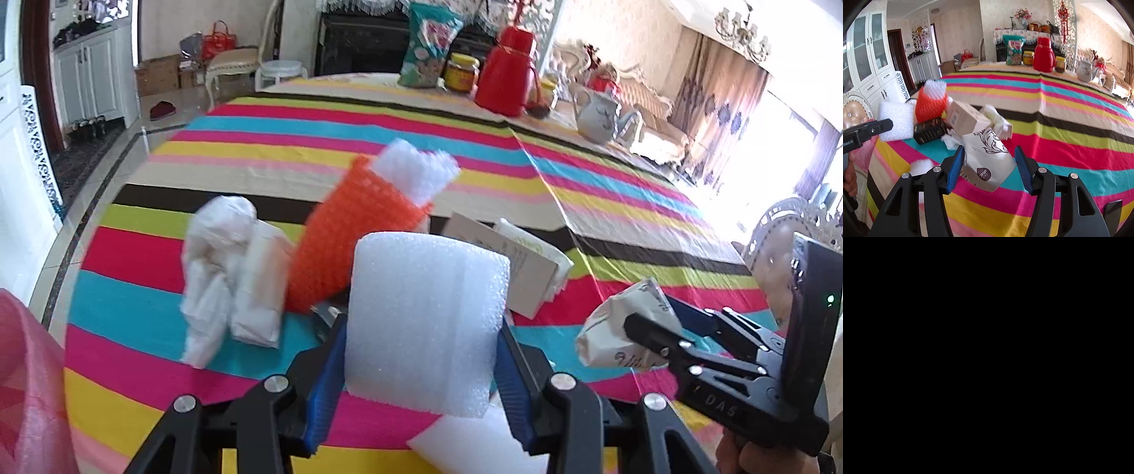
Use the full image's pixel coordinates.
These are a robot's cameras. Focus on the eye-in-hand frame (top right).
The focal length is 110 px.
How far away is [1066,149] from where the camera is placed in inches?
7.96

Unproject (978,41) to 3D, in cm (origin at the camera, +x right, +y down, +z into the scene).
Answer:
(-38.6, -273.2, 319.5)

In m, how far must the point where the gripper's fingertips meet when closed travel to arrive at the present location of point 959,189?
0.107

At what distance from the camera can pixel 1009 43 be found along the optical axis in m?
0.631

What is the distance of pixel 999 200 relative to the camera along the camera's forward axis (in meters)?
0.147

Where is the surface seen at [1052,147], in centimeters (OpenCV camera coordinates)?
(13.8, 5.9, 21.5)

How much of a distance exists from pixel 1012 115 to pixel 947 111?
177 millimetres

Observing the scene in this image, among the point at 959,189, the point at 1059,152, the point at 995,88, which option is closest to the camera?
the point at 959,189

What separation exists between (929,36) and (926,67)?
1.004 metres

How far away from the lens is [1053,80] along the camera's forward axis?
0.507 m

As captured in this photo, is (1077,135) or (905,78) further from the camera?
(905,78)

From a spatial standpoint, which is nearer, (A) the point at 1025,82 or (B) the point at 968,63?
(A) the point at 1025,82

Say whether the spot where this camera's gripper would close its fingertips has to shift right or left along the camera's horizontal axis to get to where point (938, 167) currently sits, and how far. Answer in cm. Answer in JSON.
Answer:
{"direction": "left", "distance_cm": 4.0}

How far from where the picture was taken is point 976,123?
0.194 m

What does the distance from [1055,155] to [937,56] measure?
4517mm

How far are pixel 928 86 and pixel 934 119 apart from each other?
0.286ft

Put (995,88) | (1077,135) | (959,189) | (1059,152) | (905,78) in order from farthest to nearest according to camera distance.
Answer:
(905,78) > (995,88) > (1077,135) > (1059,152) > (959,189)

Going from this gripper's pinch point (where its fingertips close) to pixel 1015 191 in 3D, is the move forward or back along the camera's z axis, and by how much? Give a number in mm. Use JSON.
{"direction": "forward", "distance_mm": 26}

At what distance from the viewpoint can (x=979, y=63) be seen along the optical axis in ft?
7.863

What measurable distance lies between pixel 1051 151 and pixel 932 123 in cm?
27.8

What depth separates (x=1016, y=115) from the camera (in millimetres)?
309

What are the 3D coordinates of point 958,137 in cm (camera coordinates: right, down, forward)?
(-6.3, 3.5, 22.4)

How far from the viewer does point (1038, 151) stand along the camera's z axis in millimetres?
212

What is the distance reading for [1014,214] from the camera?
0.125m

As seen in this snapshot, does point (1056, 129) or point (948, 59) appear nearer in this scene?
point (1056, 129)

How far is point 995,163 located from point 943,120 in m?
0.210

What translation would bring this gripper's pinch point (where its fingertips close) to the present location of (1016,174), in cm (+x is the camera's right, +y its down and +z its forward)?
(4.7, 6.0, 5.2)
